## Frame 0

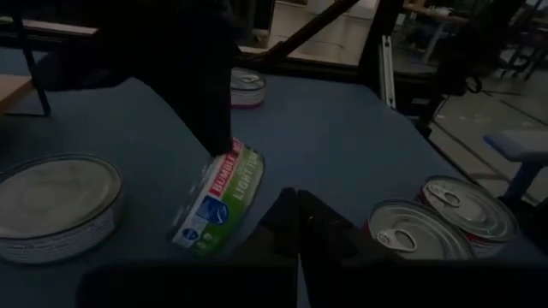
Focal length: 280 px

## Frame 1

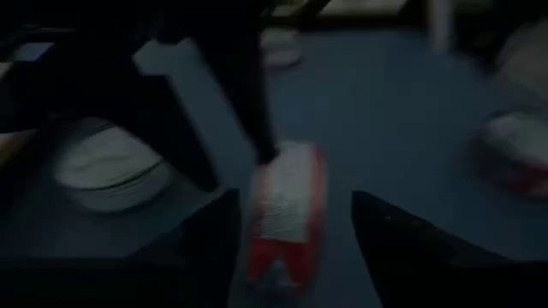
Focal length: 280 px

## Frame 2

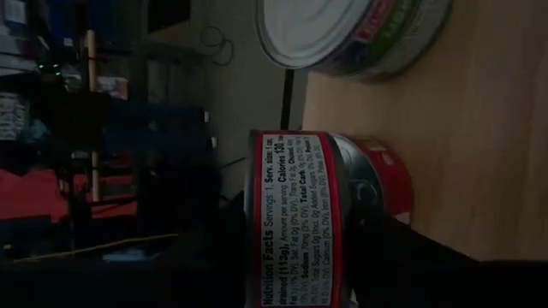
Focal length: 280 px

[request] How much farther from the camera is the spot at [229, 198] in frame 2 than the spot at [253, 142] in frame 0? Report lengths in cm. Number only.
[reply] 165.0
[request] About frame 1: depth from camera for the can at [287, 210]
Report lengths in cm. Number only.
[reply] 12.4
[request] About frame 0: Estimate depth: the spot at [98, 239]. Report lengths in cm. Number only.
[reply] 19.2
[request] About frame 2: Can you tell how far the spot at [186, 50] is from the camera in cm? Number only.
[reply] 238.7
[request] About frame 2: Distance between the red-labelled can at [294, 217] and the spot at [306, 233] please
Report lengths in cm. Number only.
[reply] 0.6
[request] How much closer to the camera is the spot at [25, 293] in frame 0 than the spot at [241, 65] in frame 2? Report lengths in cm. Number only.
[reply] 165.9
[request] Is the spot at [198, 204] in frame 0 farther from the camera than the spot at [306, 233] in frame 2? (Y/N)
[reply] Y
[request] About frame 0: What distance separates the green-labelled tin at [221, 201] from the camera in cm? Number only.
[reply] 16.6
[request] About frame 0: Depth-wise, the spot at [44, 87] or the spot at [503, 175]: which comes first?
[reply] spot at [44, 87]
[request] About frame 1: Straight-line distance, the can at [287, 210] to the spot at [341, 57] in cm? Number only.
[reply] 39.5
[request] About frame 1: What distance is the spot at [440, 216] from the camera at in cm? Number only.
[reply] 21.6
